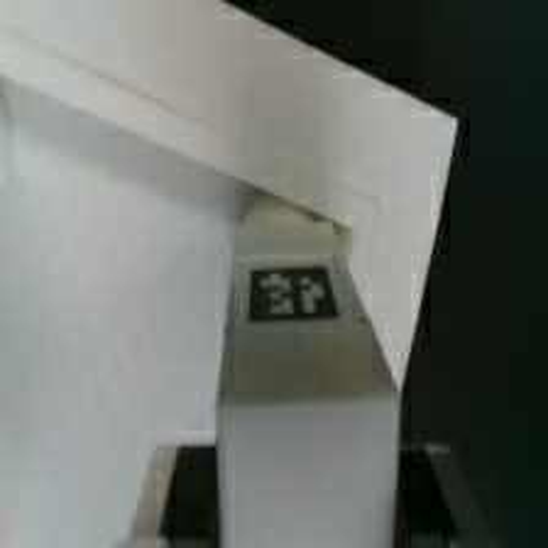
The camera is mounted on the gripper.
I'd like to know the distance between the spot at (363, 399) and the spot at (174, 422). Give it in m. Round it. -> 0.12
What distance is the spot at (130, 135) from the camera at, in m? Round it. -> 0.14
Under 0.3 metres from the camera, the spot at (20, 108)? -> Yes.
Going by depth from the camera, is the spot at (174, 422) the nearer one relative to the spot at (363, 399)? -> No.
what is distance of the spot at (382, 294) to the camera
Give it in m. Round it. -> 0.13
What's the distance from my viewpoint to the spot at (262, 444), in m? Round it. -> 0.06
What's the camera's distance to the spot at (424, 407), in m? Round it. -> 0.18
